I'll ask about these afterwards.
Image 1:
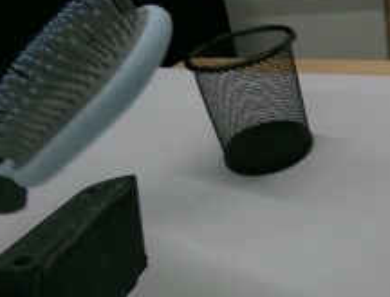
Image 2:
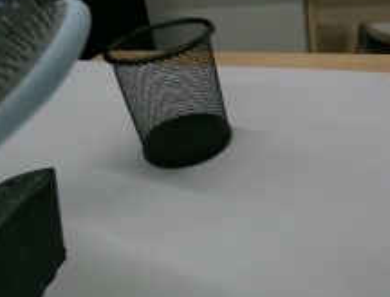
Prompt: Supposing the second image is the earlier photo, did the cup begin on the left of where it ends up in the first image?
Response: yes

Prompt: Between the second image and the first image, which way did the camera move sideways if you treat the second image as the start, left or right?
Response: left

